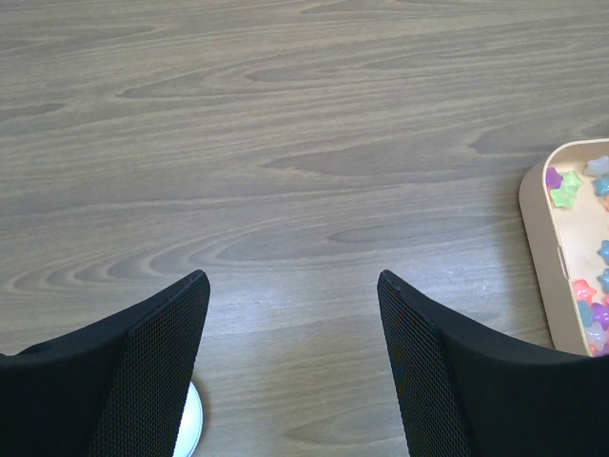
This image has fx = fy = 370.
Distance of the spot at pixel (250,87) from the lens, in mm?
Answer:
~353 mm
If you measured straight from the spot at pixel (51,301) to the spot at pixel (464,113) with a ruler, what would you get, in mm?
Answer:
~398 mm
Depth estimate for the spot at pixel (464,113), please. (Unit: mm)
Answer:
~347 mm
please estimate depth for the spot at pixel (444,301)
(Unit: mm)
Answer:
~305 mm
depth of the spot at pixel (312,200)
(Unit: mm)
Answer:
~325 mm
